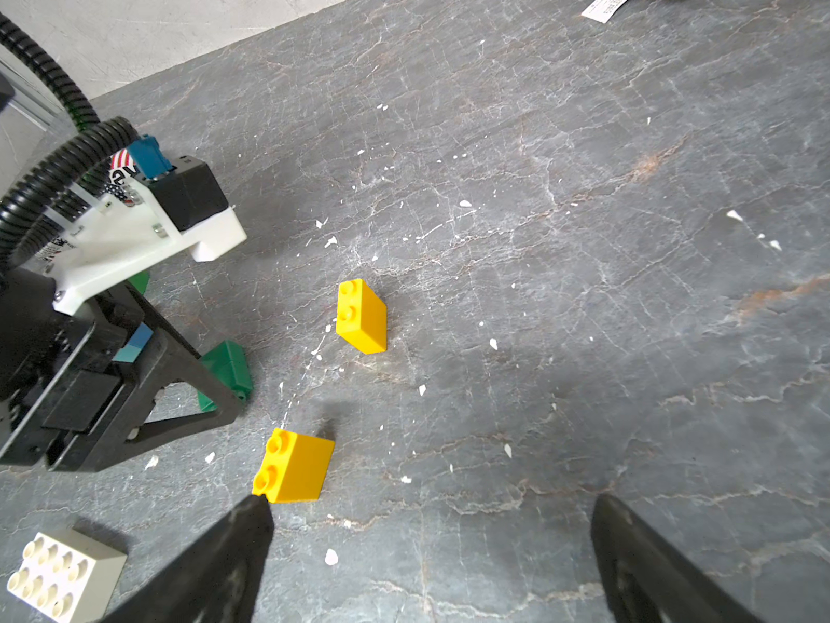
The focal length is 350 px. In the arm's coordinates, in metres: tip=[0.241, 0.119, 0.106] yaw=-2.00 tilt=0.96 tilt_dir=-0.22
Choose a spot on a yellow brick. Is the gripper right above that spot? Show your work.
Yellow brick: at (296, 466)
Where the gripper would land: (491, 506)
Error right in the image ~ -0.098 m
Error up in the image ~ 0.017 m
Image right, in the arm's axes = (cos(yaw), sin(yaw)) = (cos(-2.00), sin(-2.00)) = (-0.416, -0.909)
Image up, in the arm's axes = (-sin(yaw), cos(yaw)) = (0.909, -0.416)
Move = error right * image right + error up * image up = -0.098 * (-0.416, -0.909) + 0.017 * (0.909, -0.416) = (0.056, 0.082) m
New position = tip + move = (0.241, 0.119) + (0.056, 0.082) = (0.297, 0.201) m
Distance to move = sqrt(0.056**2 + 0.082**2) = 0.099 m
Lined up (within 0.02 m)? 0.099 >= 0.02, so no
